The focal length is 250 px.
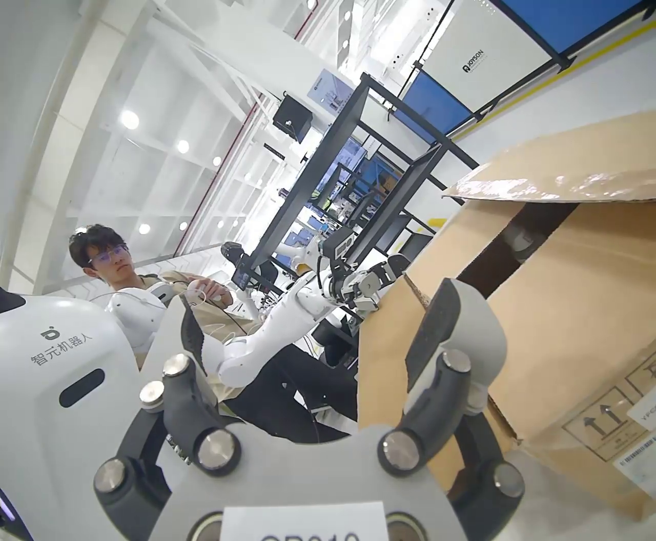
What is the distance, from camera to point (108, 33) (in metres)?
2.665

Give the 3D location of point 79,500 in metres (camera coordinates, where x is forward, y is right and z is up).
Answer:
(0.274, -0.297, -0.278)

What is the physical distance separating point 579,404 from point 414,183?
0.866 meters

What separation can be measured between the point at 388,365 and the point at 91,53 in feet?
15.856

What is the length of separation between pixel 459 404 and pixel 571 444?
0.121m

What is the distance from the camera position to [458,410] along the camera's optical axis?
0.062m

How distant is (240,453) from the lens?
0.194 feet

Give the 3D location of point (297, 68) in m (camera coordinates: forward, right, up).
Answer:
(3.357, -0.327, 2.919)

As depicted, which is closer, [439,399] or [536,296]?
[439,399]

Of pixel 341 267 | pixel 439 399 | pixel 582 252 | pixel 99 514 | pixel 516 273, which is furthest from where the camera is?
pixel 341 267

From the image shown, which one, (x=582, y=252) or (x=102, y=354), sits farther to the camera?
(x=102, y=354)

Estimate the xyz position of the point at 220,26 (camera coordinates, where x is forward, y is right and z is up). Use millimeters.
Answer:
(3159, -1390, 3469)

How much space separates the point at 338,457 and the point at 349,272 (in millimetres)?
464

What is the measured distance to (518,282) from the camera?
190mm

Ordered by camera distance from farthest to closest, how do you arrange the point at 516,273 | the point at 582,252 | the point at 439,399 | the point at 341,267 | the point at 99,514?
the point at 341,267 > the point at 99,514 > the point at 516,273 > the point at 582,252 > the point at 439,399

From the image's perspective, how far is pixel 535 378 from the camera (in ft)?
0.446

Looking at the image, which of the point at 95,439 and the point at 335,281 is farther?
the point at 335,281

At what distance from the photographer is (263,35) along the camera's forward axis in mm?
3221

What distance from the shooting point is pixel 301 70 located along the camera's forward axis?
3362 mm

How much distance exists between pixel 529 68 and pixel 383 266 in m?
3.076

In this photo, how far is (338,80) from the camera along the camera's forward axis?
133.04 inches

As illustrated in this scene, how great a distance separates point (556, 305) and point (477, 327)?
0.425 feet

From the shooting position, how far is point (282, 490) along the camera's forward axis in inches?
2.09
